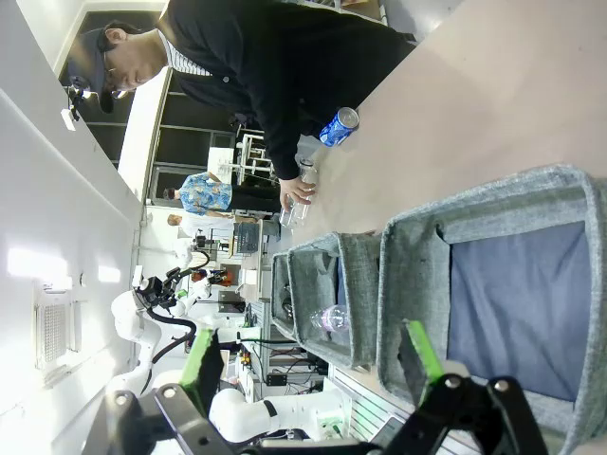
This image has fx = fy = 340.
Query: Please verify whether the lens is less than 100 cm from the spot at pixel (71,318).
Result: No.
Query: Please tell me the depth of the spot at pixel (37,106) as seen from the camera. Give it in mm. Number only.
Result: 2007
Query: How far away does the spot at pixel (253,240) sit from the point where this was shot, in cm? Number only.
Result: 252.4
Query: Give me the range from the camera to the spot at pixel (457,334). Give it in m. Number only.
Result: 0.385
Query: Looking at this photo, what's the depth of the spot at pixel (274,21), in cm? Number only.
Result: 67.0
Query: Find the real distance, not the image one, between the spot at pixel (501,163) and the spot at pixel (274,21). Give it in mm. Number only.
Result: 597
